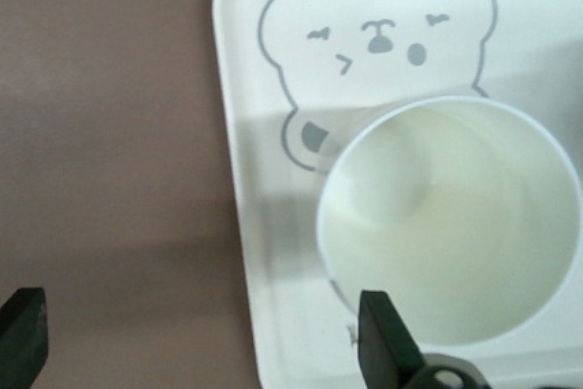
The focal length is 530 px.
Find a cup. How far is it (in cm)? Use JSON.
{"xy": [452, 204], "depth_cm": 23.7}
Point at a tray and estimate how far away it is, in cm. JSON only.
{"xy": [527, 3], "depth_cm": 22.9}
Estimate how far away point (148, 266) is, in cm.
24.4
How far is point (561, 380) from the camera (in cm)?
24.1
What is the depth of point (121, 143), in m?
0.239
